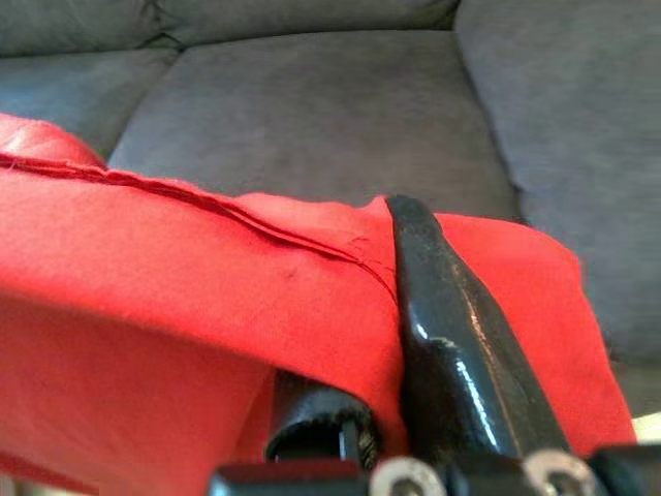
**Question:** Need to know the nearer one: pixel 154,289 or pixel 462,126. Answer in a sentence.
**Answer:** Of pixel 462,126 and pixel 154,289, the one nearer the lens is pixel 154,289.

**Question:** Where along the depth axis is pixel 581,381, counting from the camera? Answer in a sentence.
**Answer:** Judging by eye, pixel 581,381 is 0.078 m from the camera.

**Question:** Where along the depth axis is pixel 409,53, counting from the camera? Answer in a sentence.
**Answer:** From where the picture was taken, pixel 409,53 is about 0.583 m away.

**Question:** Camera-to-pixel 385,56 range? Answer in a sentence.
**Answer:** In camera coordinates, pixel 385,56 has a depth of 0.580 m.

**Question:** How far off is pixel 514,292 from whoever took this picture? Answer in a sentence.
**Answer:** From the viewpoint of this photo, pixel 514,292 is 0.086 m away.

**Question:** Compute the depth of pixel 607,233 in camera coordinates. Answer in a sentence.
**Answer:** The camera sees pixel 607,233 at a depth of 0.312 m.

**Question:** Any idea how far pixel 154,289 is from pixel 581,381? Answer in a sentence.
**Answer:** Between pixel 154,289 and pixel 581,381, the distance is 0.077 m.

